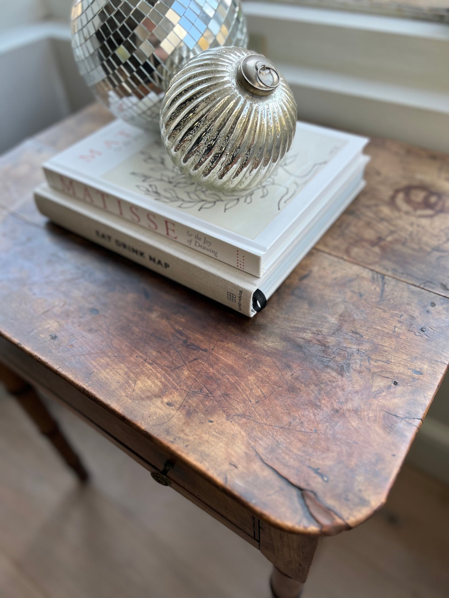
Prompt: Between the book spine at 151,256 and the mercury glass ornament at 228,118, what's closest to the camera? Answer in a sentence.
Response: Between the book spine at 151,256 and the mercury glass ornament at 228,118, the lens is nearest to the mercury glass ornament.

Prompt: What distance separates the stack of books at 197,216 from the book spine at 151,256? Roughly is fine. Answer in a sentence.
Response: From the stack of books at 197,216 to the book spine at 151,256 it is 7 centimetres.

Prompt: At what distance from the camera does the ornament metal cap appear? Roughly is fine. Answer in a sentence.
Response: In this image, the depth of the ornament metal cap is roughly 54 centimetres.

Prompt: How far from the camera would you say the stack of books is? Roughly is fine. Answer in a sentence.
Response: From the look of it, the stack of books is 61 centimetres from the camera.

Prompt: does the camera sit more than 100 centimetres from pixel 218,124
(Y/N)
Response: N

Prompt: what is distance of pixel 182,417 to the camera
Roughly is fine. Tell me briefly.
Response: In camera coordinates, pixel 182,417 has a depth of 53 centimetres.

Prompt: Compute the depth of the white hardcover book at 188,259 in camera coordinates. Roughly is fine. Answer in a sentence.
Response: The white hardcover book at 188,259 is at a depth of 61 centimetres.

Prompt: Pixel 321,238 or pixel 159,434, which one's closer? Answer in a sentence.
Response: Between pixel 159,434 and pixel 321,238, the lens is nearest to pixel 159,434.

